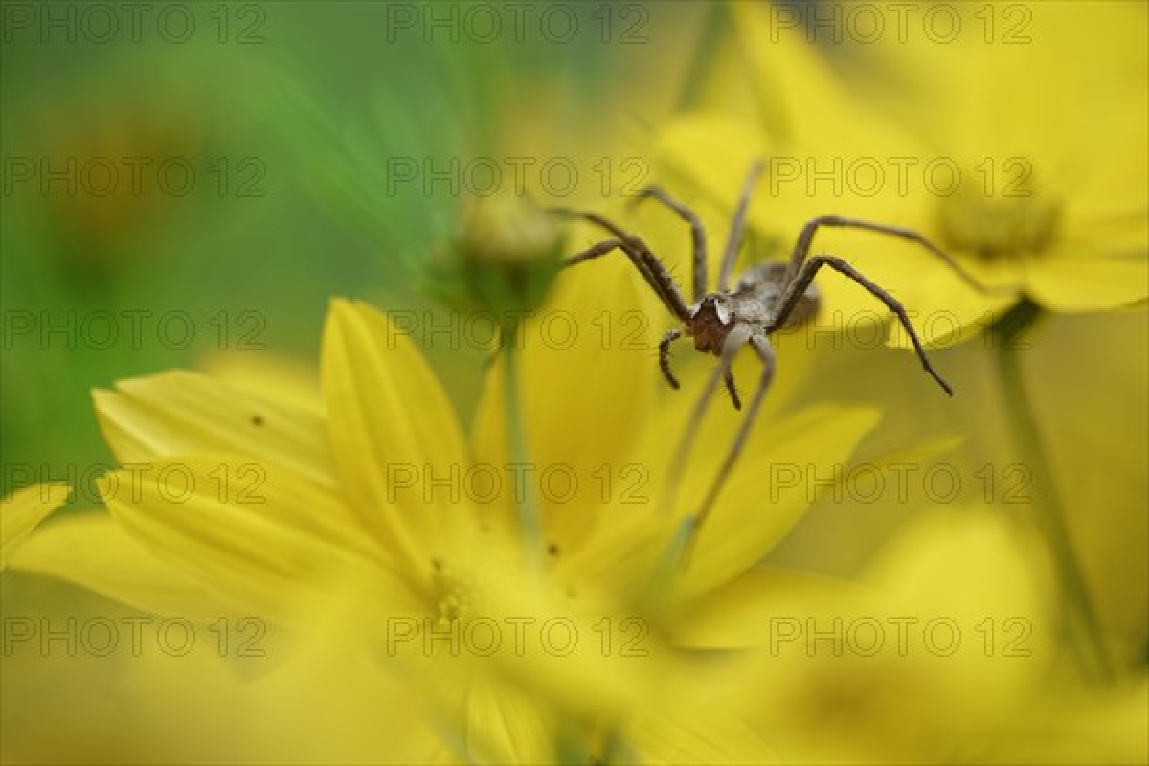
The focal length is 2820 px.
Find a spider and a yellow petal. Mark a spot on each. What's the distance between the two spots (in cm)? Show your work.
Spider: pixel (743, 305), depth ≈ 21.3 cm
Yellow petal: pixel (391, 431), depth ≈ 17.8 cm
Gap in the image plane ≈ 2.6 cm
Depth gap = 21.3 - 17.8 = 3.5 cm
Distance = sqrt(gap in the image plane^2 + depth gap^2) = sqrt(2.6^2 + 3.5^2) = 4.4 cm
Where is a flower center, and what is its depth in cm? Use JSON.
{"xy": [998, 223], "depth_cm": 22.1}
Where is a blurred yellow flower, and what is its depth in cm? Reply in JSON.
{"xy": [437, 529], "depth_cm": 18.1}
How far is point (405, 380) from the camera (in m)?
0.180
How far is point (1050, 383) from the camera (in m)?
0.240
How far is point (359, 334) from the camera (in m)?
0.178
